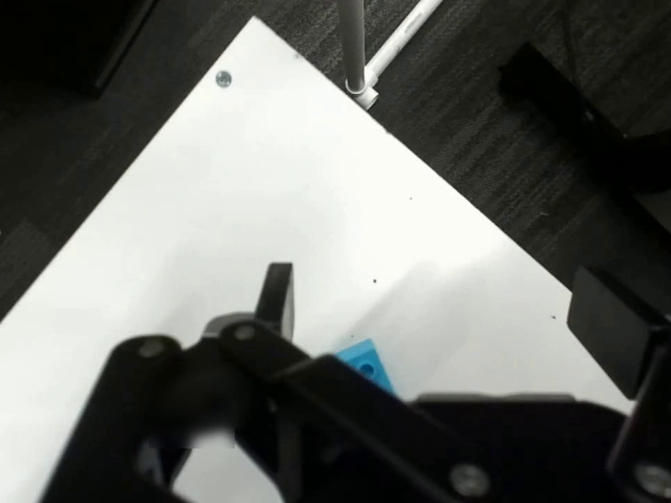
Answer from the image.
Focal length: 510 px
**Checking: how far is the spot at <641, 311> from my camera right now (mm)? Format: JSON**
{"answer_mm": 127}

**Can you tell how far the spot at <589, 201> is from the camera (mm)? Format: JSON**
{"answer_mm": 1099}

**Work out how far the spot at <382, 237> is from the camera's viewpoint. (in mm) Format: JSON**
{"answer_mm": 266}

